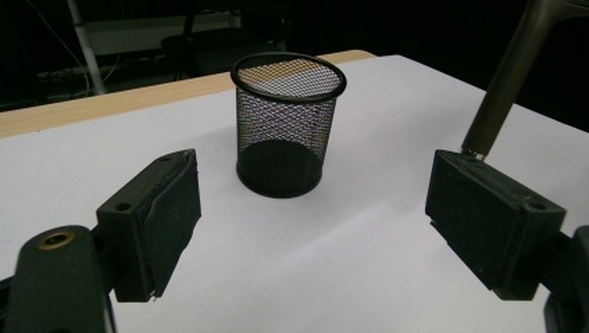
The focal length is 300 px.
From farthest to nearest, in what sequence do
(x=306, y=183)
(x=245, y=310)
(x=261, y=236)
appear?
(x=306, y=183)
(x=261, y=236)
(x=245, y=310)

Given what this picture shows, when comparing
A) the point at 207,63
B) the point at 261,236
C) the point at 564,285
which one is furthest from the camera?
the point at 207,63

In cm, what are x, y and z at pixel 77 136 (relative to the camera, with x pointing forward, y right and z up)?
(30.6, -22.3, 3.1)

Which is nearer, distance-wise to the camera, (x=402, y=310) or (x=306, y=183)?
(x=402, y=310)

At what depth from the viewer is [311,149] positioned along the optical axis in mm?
245

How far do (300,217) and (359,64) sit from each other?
1.237 feet

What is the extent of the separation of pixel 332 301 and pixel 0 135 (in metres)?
0.388

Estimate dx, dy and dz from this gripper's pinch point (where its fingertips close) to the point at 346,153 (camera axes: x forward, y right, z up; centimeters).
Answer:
(21.6, 4.6, 1.7)

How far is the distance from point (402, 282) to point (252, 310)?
0.353ft

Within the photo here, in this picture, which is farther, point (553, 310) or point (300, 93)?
point (300, 93)

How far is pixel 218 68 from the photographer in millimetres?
1016

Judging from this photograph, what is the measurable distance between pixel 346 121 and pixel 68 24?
1.771 metres

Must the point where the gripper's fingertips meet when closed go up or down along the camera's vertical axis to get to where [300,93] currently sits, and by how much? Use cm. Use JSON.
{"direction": "up", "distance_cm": 6.9}

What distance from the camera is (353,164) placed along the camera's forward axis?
0.315 metres

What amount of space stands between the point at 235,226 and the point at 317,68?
15.1cm

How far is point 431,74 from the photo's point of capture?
0.536m

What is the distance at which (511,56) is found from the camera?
184mm

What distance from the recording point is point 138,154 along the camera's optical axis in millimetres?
294

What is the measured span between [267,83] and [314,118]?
0.073 m

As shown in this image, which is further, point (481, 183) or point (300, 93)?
point (300, 93)

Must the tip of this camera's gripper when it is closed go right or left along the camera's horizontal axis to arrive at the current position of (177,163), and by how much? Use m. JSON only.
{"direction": "left", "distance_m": 0.044}

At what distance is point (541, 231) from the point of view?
2.69 inches

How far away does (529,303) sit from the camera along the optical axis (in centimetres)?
21.2

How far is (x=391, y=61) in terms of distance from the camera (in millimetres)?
561

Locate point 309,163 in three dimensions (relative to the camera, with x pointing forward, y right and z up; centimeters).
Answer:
(25.4, 1.2, 0.3)

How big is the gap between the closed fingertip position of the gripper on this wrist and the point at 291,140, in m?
0.122

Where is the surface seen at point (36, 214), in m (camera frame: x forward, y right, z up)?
(0.228, -0.197, -0.036)
